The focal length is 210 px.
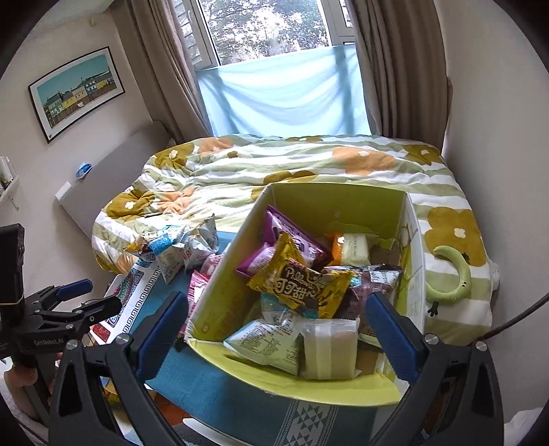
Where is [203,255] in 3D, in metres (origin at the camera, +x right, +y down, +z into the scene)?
(-0.143, 0.043, 0.397)

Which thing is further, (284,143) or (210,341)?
(284,143)

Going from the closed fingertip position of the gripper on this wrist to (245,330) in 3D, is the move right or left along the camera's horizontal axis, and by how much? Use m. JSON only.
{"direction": "left", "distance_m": 0.039}

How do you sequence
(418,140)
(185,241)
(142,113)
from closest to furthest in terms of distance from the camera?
(185,241) < (418,140) < (142,113)

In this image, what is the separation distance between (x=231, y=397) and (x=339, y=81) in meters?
1.591

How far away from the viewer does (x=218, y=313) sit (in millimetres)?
262

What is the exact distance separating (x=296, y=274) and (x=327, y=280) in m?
0.040

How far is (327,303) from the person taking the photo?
0.255 metres

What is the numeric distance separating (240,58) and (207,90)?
389mm

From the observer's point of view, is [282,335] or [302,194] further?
[302,194]

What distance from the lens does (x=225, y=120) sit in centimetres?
151.9

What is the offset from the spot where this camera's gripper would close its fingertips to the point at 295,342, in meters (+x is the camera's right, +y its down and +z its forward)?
(0.023, 0.098, 0.105)

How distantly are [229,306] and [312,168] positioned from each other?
777 mm

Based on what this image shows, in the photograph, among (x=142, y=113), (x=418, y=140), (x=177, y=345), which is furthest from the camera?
(x=142, y=113)

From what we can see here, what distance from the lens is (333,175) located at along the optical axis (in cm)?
86.6

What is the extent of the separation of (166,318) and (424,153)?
3.978ft

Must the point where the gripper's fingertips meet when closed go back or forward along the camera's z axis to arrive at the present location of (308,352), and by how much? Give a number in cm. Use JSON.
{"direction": "forward", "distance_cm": 9.3}

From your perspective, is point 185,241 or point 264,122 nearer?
point 185,241

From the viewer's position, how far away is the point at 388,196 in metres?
0.310

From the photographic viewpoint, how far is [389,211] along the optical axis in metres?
0.326

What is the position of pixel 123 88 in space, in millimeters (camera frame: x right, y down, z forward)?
(-1191, -1135, 1008)

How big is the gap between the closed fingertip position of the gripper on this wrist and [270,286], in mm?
127

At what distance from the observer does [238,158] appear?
1123 mm

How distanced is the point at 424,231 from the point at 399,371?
678 millimetres

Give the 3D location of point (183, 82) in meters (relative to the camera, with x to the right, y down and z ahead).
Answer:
(-0.666, -1.099, 1.119)

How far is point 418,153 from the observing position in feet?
2.826

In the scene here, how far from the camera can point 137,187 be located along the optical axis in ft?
3.504
